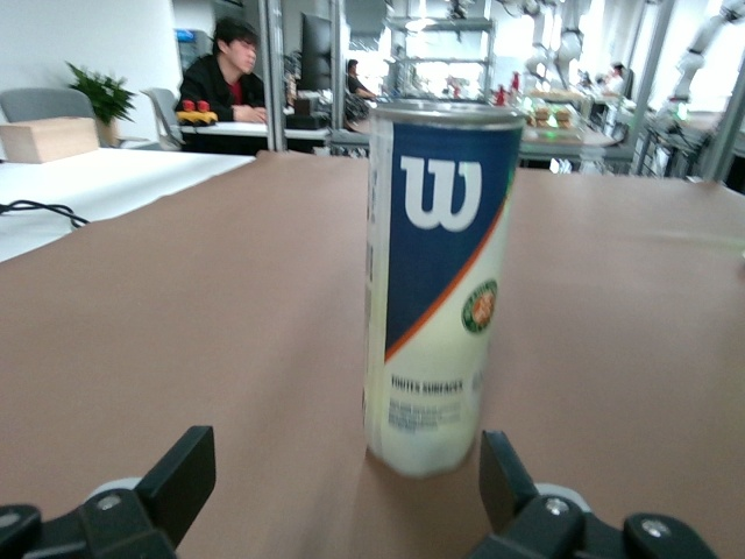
width check, the can vs 4 centimetres: is it wider
Reply YES or NO.
YES
